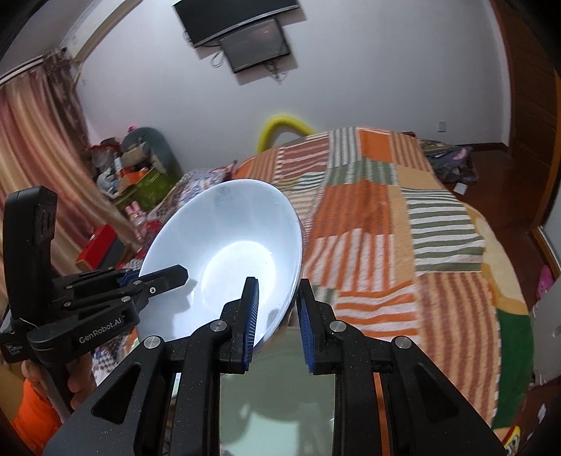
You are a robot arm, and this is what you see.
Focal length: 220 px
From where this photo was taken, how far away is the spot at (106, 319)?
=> Roughly 8.9 cm from the viewpoint.
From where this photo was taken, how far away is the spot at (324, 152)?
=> Roughly 67.1 cm from the viewpoint.
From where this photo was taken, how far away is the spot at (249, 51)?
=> Roughly 97.3 cm from the viewpoint.
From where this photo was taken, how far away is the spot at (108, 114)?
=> Roughly 129.9 cm from the viewpoint.
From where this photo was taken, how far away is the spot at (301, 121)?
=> Roughly 136.6 cm from the viewpoint.
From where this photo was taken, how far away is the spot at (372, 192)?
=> Roughly 42.9 cm from the viewpoint.
